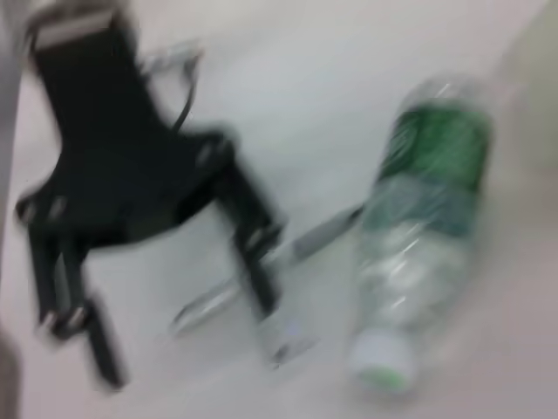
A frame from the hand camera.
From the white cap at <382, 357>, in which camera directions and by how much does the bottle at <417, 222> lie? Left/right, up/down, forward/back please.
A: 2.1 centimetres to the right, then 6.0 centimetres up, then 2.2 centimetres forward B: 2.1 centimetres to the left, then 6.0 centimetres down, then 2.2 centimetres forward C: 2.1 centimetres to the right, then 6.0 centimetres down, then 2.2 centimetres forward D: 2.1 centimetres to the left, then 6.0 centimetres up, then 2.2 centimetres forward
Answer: A
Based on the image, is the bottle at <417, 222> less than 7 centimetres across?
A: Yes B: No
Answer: A
